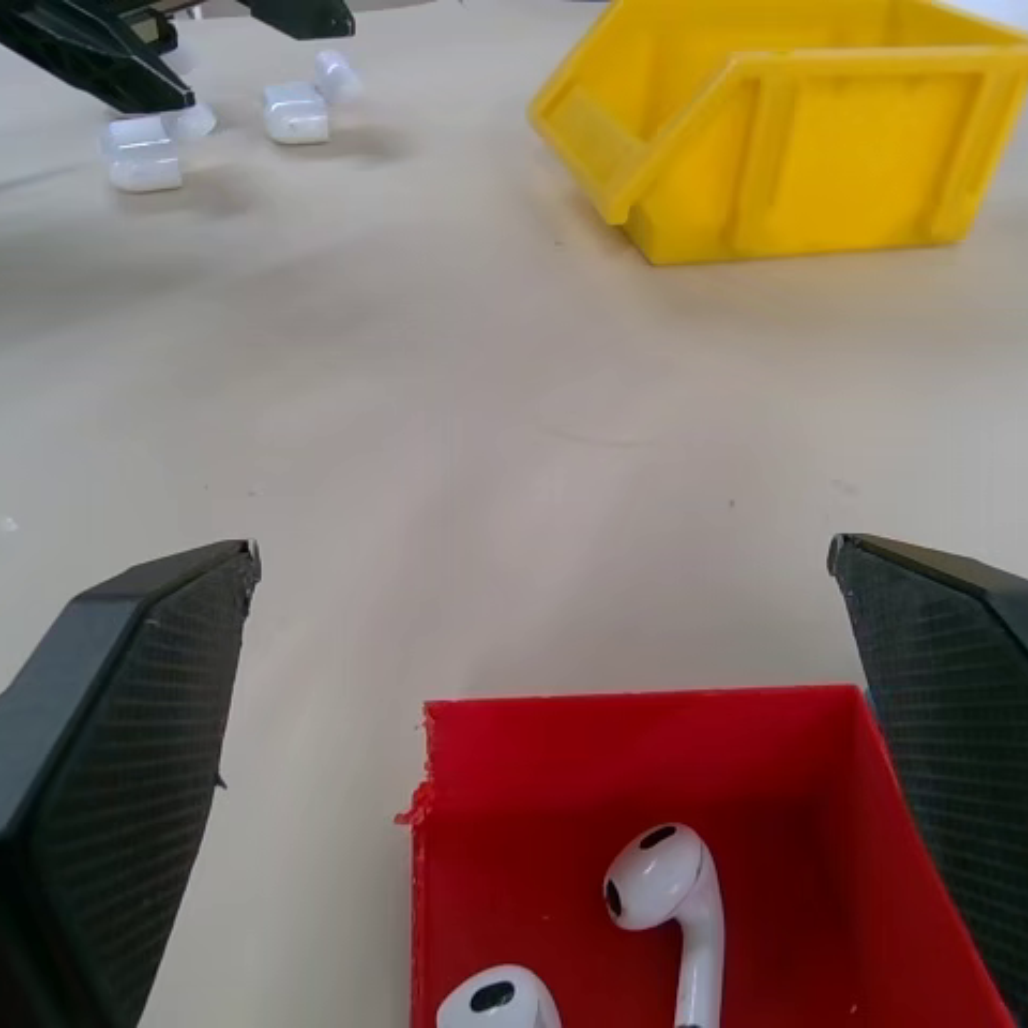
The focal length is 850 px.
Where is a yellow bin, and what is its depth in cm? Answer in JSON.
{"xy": [731, 129], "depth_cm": 30.0}
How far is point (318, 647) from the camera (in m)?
0.19
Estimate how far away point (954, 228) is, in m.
0.36
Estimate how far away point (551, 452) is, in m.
0.24
